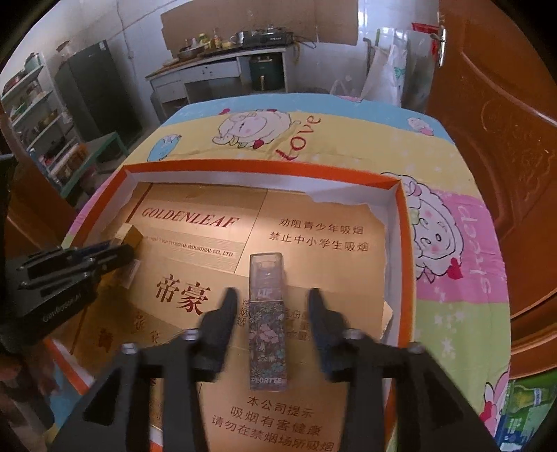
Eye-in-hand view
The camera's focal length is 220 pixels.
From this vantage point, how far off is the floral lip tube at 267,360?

100mm.

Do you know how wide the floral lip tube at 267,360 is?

19mm.

